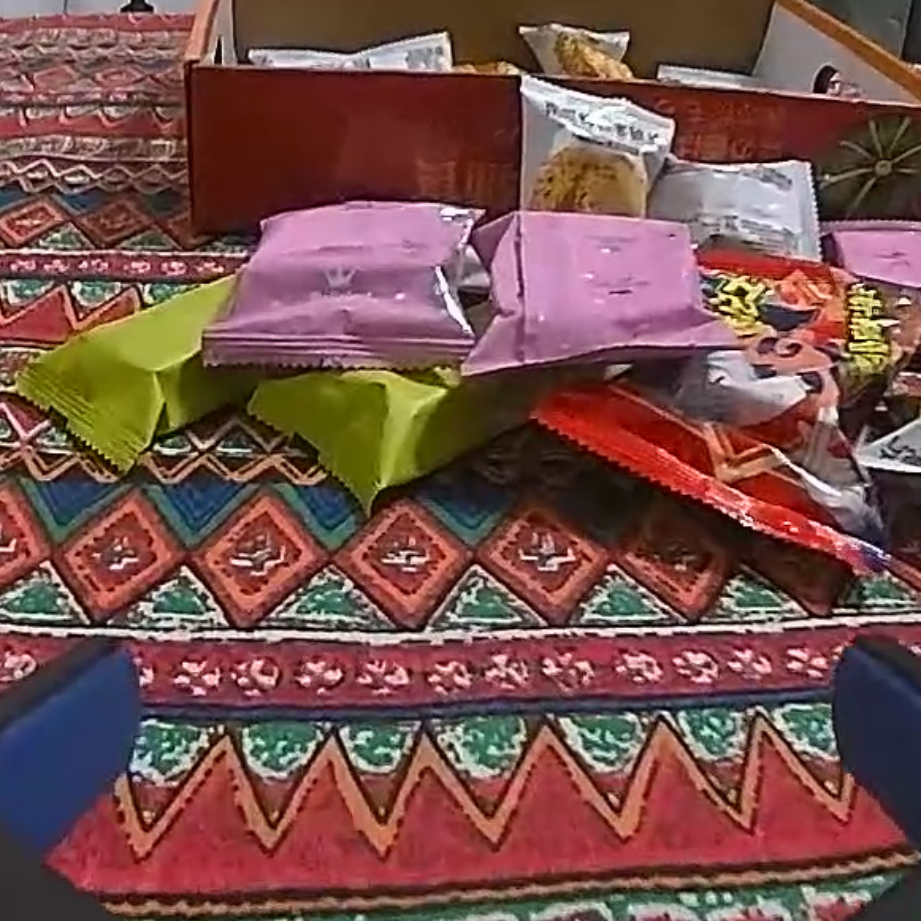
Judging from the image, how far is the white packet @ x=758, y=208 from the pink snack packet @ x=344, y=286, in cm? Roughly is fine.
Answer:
approx. 18 cm
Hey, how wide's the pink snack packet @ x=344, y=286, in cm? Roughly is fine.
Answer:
approx. 6 cm
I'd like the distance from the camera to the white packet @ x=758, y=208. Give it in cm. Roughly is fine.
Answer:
approx. 44 cm
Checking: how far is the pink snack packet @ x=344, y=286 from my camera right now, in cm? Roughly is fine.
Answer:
approx. 33 cm
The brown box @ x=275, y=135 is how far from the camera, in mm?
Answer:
approx. 430 mm
